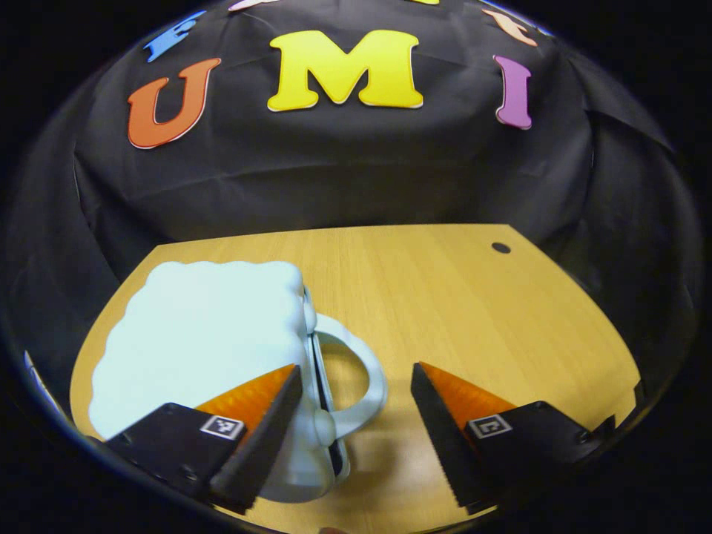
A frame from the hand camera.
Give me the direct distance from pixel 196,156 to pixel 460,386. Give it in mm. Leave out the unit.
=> 625
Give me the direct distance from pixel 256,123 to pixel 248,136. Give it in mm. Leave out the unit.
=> 38
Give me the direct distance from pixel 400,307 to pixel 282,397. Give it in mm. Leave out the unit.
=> 261
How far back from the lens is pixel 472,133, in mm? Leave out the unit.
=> 414
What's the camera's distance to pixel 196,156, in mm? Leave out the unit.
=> 388
